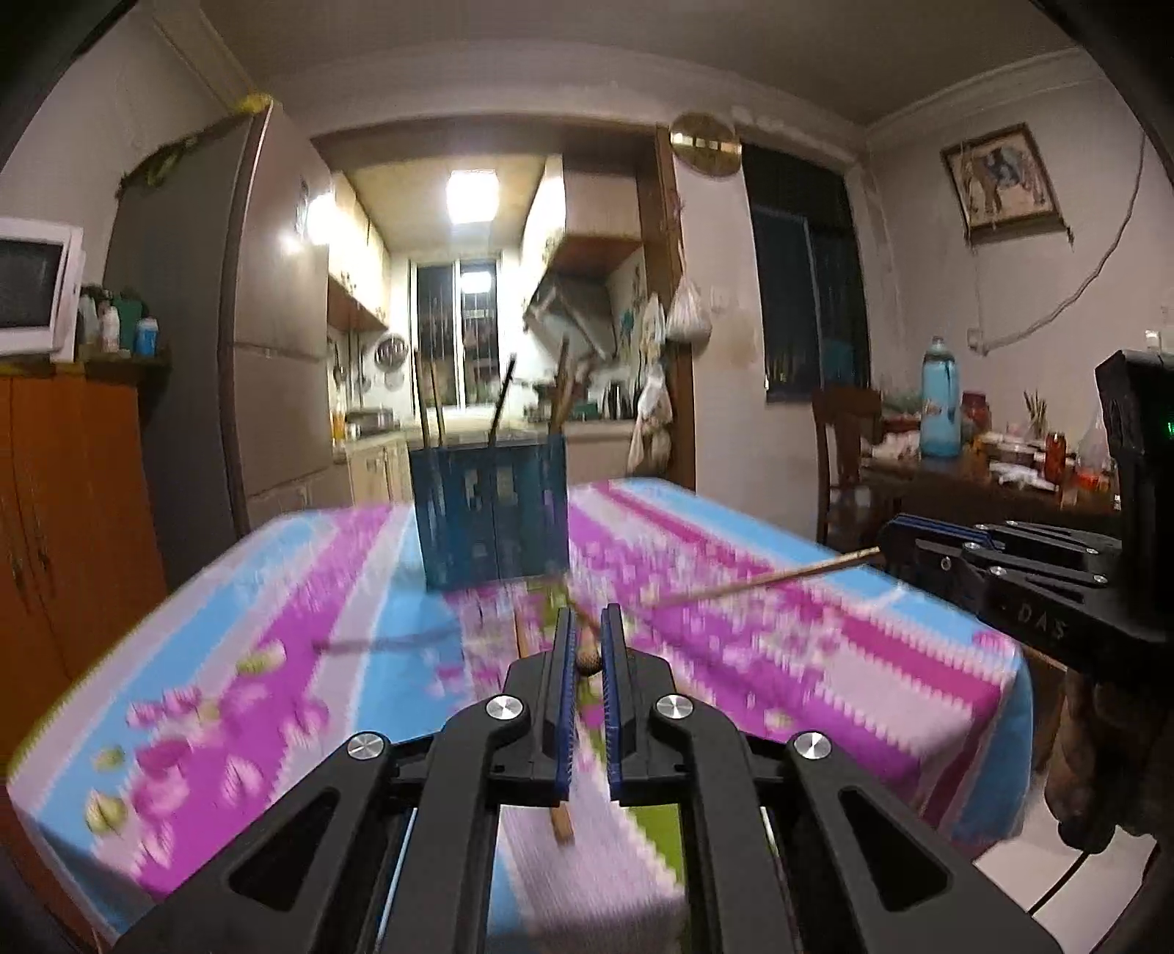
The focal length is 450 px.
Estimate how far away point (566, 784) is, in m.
0.068
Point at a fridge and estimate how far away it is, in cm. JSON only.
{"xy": [221, 339], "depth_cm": 70.9}
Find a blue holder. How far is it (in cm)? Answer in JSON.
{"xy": [491, 508], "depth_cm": 40.1}
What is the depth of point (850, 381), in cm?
201.5
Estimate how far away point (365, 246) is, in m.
2.360
